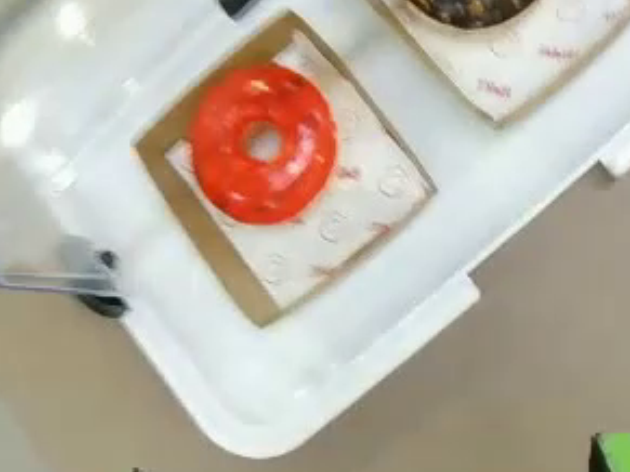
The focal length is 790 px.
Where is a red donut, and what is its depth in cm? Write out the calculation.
Pixel: (256, 191)
Opposite edges: (253, 69), (274, 221)
Size in the image = √((274 - 253)² + (221 - 69)²) = 153 px
Real size ≈ 9.1 cm
Depth = focal length × real size / size in the image = 790 × 9.1 / 153 = 47.0 cm
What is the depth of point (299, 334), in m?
0.470
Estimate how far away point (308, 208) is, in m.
0.464
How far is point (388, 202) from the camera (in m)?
0.453
